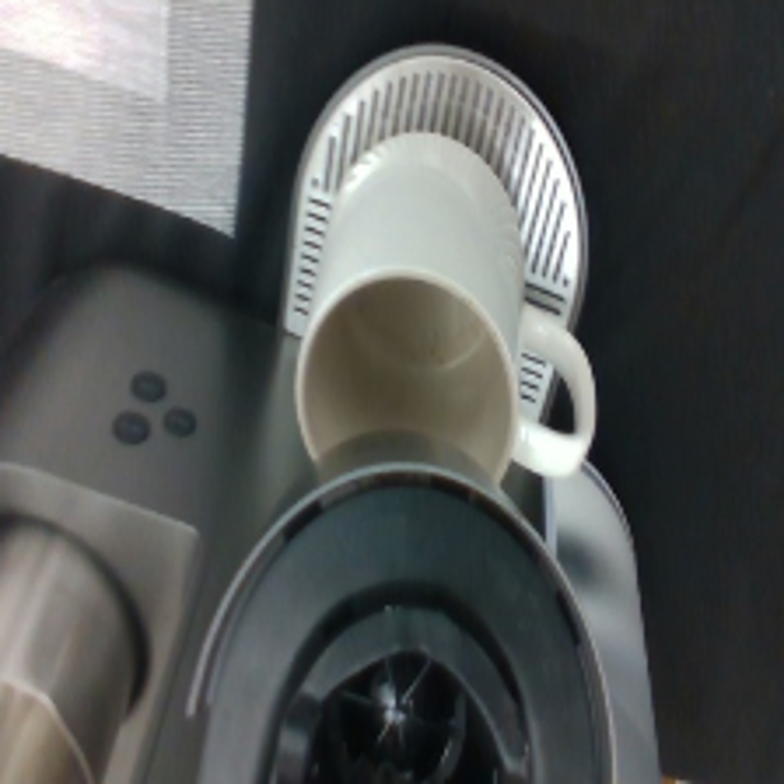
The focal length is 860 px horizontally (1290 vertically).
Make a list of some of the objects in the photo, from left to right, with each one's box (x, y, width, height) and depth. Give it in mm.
black coffee machine: [0, 266, 658, 518], 365 mm
gray woven placemat: [0, 0, 252, 234], 448 mm
white mug: [294, 133, 301, 347], 444 mm

